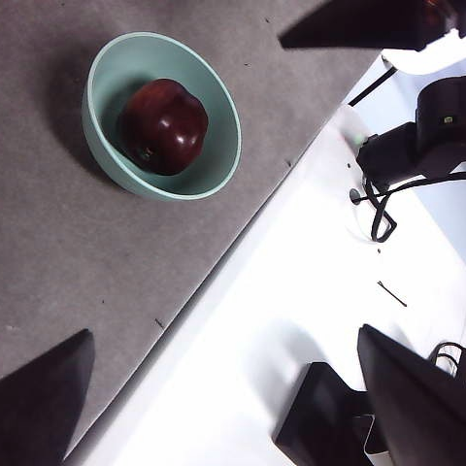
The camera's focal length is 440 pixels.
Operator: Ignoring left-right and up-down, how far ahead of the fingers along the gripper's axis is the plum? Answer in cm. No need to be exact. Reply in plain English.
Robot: Projected onto the approach axis, the distance from the fingertips to the plum comes to 21 cm.
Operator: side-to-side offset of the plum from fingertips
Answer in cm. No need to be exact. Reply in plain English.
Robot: The lateral shift required before the jaws line up with the plum is 4 cm to the left.
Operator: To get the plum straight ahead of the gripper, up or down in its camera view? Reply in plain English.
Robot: From the wrist cam's viewpoint, getting the tool on the plum means going up.
